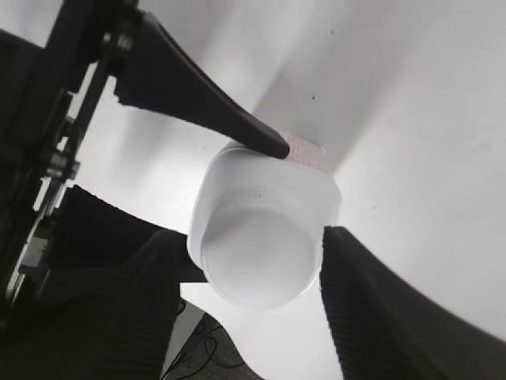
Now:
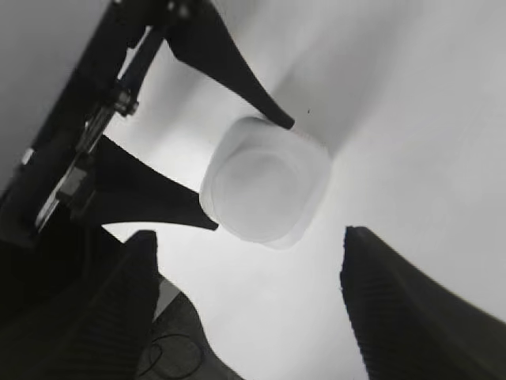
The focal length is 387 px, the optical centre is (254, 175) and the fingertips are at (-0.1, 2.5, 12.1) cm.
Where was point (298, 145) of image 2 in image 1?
[297, 178]
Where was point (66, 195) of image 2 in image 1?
[30, 268]
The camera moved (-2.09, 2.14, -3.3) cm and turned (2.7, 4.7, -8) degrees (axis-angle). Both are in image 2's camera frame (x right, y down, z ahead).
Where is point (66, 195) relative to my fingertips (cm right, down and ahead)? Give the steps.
Match in image 1: (30, 268)
Lens distortion: small
Corrected for the turn = (30, 268) rotated by (-2.7, -4.7, 8) degrees = (-30, 256)
Shift in x = -30 - 66 = -96 px
Pixels from centre = -30 - 254 = -284 px
Depth = (focal length * move right - pixels from centre * move ahead) / shift = (387 * (-2.09) - (-284) * (-3.3)) / (-96) = (-808.83 - 937.2) / (-96) = -1746.03 / (-96) = 18.2 cm
Right of the camera = (x - centre x) * depth / focal length = (66 - 254) * 18.2 / 387 = -8.8 cm
Down from the camera = (y - centre y) * depth / focal length = (195 - 175) * 18.2 / 387 = 0.9 cm
Offset = (right, down, depth) - fingertips = (-8.8, 0.9, 18.2) - (-0.1, 2.5, 12.1) = (-8.7, -1.6, 6.1) cm
Between the fingers? no
